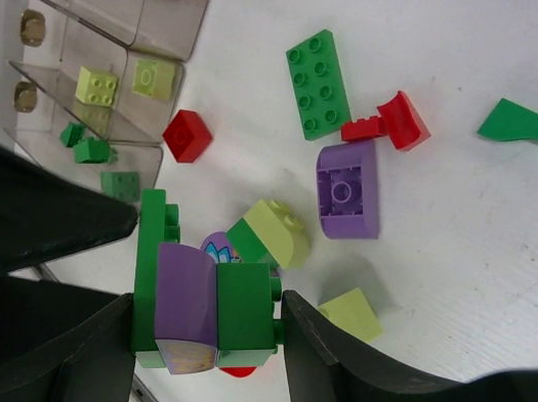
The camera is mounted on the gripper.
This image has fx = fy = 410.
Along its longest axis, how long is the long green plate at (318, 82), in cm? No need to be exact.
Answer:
6 cm.
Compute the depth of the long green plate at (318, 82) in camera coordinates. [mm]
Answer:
264 mm.
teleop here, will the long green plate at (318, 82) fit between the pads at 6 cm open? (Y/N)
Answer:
Y.
